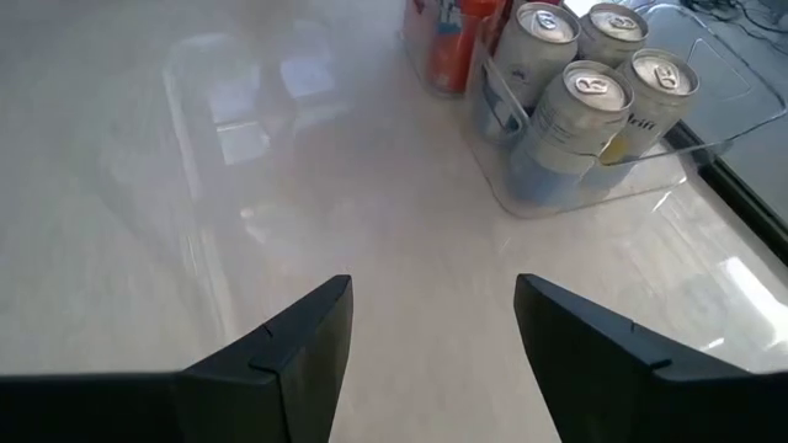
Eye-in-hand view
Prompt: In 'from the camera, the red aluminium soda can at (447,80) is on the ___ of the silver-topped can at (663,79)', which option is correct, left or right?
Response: left

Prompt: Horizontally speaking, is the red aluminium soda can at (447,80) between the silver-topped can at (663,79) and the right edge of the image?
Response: no

